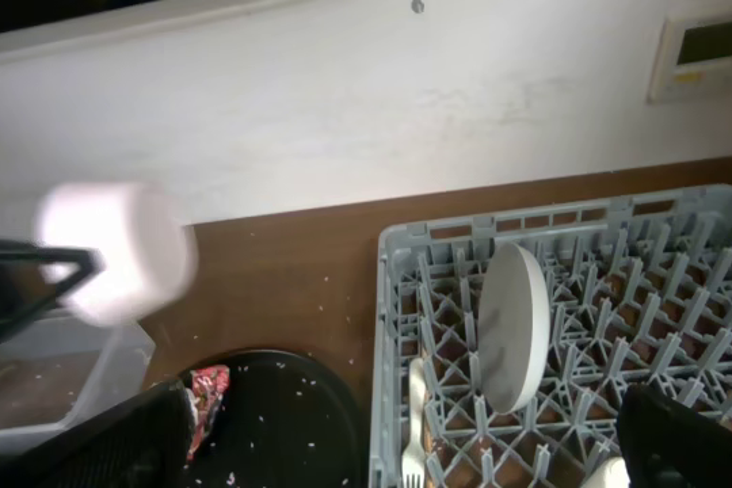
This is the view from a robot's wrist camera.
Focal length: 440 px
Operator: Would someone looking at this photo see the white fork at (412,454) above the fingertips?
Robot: Nope.
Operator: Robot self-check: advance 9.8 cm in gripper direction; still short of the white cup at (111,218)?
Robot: Yep.
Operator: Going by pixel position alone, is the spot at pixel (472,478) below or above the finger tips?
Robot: Below.
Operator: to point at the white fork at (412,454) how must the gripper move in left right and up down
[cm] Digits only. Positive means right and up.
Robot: 1.4, -34.8
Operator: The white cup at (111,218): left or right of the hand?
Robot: left
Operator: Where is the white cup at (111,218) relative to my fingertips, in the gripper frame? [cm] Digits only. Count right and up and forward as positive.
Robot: -19.3, -3.5, 20.0
